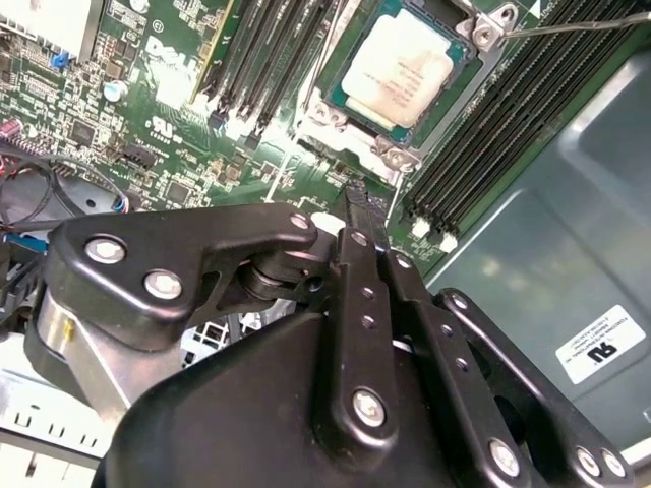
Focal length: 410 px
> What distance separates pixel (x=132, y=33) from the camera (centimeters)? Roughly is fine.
19 cm
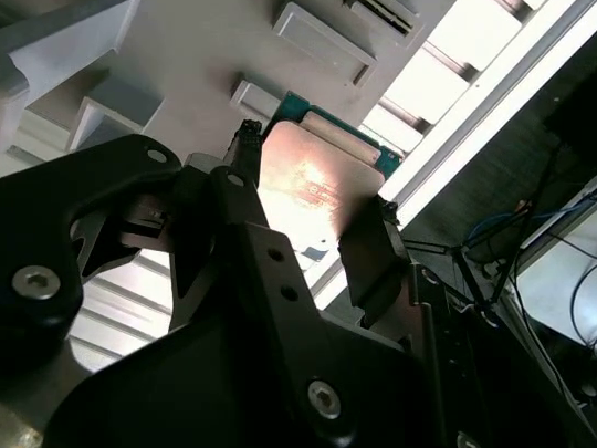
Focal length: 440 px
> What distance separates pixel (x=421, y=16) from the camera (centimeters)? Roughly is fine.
23 cm
